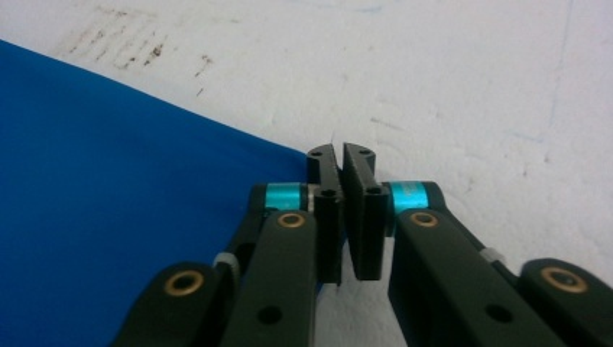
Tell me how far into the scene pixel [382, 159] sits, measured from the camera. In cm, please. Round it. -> Estimated at 12 cm.
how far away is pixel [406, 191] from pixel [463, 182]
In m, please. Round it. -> Somewhere around 0.04 m.
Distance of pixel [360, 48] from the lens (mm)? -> Looks like 153 mm.
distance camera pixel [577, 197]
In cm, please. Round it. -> Roughly 11 cm from the viewpoint.
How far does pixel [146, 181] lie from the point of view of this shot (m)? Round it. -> It's roughly 0.12 m from the lens.
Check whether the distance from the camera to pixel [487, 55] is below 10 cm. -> Nope
